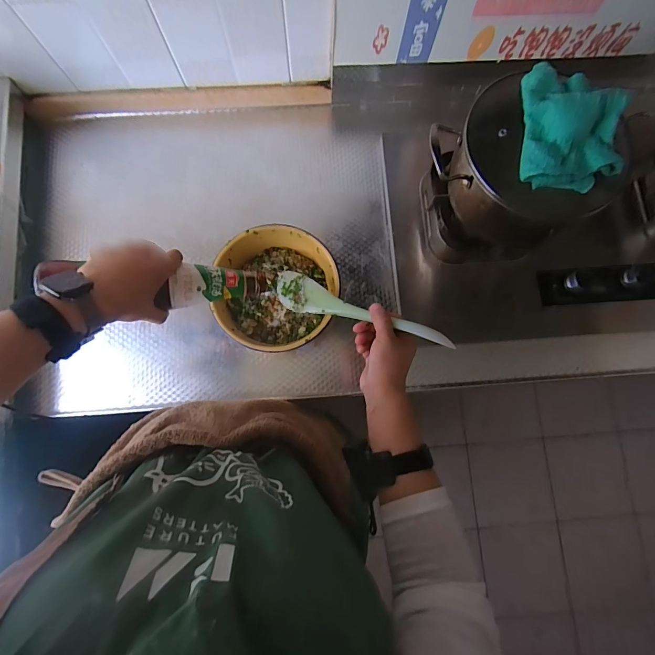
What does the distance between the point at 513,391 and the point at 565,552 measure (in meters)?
0.611

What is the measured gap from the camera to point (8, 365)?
30.6 cm

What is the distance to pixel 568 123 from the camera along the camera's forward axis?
428 mm

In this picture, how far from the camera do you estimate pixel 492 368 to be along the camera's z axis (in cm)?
65.2

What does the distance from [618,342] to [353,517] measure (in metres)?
0.592

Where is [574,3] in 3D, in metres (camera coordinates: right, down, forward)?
(0.384, -0.503, 0.556)

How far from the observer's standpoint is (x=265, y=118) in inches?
28.88

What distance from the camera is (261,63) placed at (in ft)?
2.123

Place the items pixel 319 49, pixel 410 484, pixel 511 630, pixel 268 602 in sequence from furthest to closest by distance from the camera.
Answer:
pixel 511 630 → pixel 319 49 → pixel 410 484 → pixel 268 602

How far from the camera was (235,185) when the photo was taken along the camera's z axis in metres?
0.690

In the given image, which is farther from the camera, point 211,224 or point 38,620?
point 211,224

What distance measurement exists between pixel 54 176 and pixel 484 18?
2.691 feet

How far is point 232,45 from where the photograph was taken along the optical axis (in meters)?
0.608

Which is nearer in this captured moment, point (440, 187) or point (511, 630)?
point (440, 187)

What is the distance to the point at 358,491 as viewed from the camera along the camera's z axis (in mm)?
452

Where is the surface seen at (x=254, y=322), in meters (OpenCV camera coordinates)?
(-0.119, -0.008, 0.587)

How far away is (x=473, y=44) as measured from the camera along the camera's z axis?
613 mm

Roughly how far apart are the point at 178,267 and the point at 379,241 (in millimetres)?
382

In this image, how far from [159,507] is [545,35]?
86.7cm

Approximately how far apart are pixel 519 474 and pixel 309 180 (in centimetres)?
129.7

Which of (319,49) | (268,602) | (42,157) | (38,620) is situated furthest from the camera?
(42,157)

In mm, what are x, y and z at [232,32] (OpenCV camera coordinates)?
(-156, -482, 585)

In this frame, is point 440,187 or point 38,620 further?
point 440,187
